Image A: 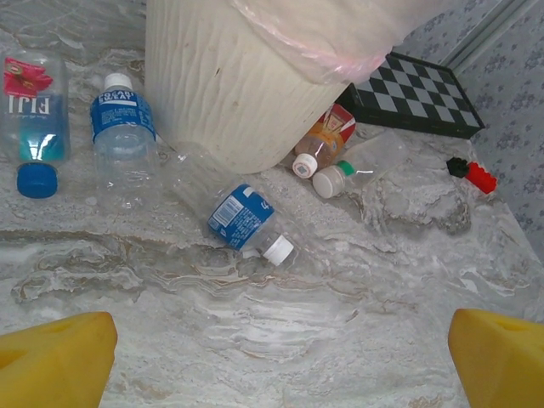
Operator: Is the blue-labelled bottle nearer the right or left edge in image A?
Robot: Left.
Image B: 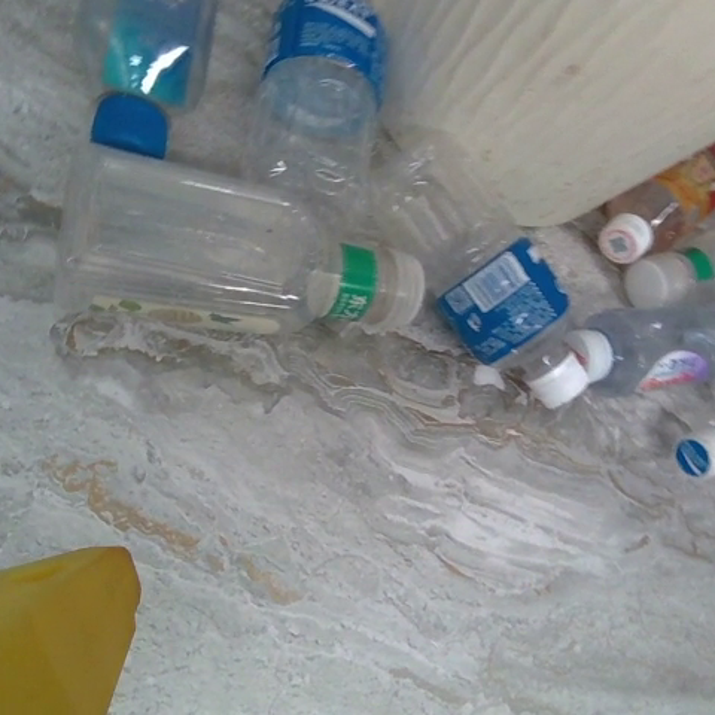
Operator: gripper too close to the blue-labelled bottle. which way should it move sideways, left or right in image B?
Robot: Right.
